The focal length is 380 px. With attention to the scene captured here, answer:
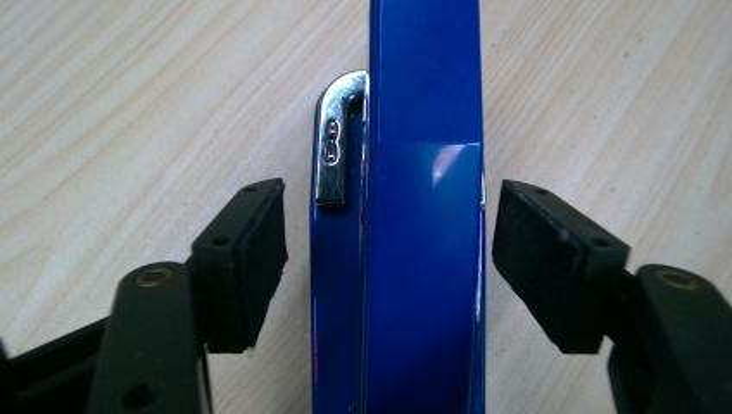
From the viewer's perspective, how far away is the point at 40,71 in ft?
0.461

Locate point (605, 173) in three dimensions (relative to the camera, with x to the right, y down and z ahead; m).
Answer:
(0.087, -0.012, 0.136)

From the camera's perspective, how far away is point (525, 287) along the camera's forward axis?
0.285 ft

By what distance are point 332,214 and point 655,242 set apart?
0.113 meters

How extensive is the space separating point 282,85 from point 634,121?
5.28 inches

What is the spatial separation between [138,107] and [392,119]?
0.365ft

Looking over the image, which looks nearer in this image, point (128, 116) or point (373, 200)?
point (373, 200)

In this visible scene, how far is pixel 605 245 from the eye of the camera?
68 mm

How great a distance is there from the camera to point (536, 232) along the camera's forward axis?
8.2 centimetres

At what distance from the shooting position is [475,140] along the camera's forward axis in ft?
0.248

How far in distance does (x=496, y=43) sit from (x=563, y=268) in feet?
0.355

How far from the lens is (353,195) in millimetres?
118

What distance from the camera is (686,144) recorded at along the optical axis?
0.140 meters

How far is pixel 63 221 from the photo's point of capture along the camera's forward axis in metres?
0.128

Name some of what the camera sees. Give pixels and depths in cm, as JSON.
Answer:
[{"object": "blue stapler", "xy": [422, 259], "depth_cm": 7.4}]

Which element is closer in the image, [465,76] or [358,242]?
[465,76]

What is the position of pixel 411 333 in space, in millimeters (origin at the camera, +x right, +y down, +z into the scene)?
(9, 25, 74)

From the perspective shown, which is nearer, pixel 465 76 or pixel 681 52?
pixel 465 76
